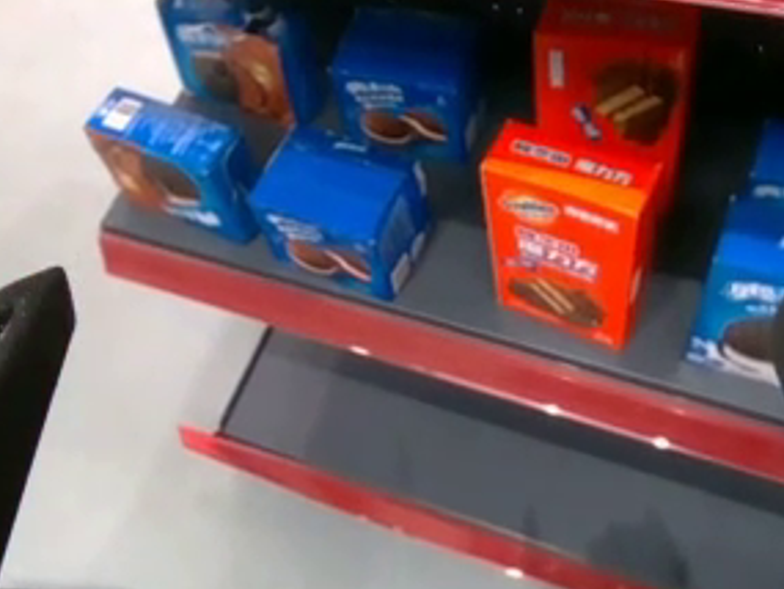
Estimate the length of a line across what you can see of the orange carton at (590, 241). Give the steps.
Physical size ≈ 10.4 cm
Opposite edges: (488, 213), (647, 258)
Apparent size = √((647 - 488)² + (258 - 213)²) = 165 px
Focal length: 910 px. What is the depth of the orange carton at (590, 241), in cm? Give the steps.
Distance from the camera = focal length · physical size / apparent size = 910 · 10.4 / 165 = 57.4 cm
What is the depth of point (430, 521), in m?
1.103
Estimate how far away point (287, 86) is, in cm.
78.0
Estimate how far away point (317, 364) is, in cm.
120.7
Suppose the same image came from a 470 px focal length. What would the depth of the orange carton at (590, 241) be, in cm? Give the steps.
Distance from the camera = focal length · physical size / apparent size = 470 · 10.4 / 165 = 29.6 cm
